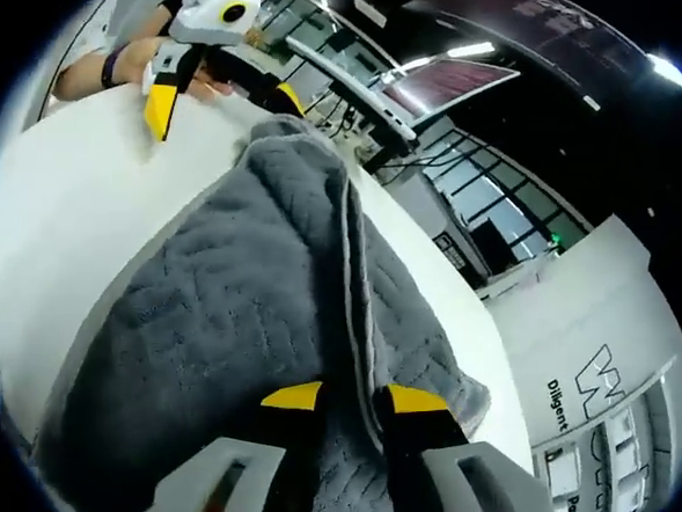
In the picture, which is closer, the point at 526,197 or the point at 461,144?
the point at 526,197

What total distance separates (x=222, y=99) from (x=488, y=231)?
389.4 centimetres

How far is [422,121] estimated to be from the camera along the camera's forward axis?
34.0 centimetres

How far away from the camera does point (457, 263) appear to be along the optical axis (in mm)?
2224

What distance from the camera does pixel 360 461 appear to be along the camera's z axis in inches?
3.90

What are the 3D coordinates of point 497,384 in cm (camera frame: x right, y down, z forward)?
(36.4, 29.2, 42.6)

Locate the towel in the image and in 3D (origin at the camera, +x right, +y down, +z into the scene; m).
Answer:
(231, 298), at (-0.057, 0.021, 0.116)

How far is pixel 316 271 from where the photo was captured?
0.167m

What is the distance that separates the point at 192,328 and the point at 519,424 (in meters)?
0.809

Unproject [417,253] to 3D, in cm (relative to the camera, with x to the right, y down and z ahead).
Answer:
(14.5, -0.7, 45.1)

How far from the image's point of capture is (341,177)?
204 mm

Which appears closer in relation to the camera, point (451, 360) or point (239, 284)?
point (239, 284)

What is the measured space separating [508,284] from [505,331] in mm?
487

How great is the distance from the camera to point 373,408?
0.102m

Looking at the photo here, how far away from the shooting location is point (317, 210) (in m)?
0.179

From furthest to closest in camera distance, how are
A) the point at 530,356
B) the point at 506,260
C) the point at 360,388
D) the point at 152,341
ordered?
1. the point at 506,260
2. the point at 530,356
3. the point at 360,388
4. the point at 152,341

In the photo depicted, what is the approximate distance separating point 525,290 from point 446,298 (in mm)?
2341

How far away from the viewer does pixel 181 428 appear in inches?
2.41

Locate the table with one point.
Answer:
(45,205)
